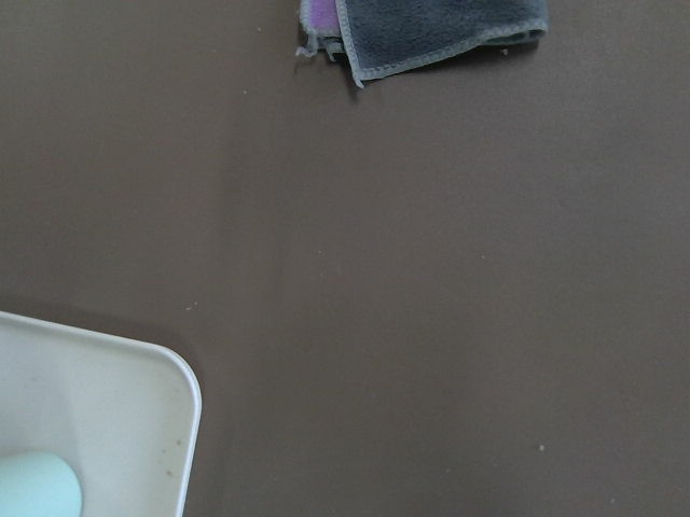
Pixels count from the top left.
Is it the case that the spot at 591,339 is closer to the camera than the spot at 97,344?
yes
Give me the direct distance from the spot at 474,237 to the spot at 591,339. Reply in plain English.
A string stretched from the spot at 474,237 to the spot at 591,339 would measure 7.8 cm.
In this picture, how far from the camera is the spot at 312,347? Reply in plain English.
The spot at 312,347 is at a depth of 27.9 cm.
I need to know: is the spot at 361,127 over 59 cm from the camera?
no
How far is the spot at 97,344 to the spot at 218,480? Reply in plain English.
The estimated distance from the spot at 218,480 to the spot at 97,344 is 10.8 cm.
How far is the spot at 277,232 from where the picture was taken? Reply in plain English.
The camera's distance to the spot at 277,232 comes out to 28.6 cm.
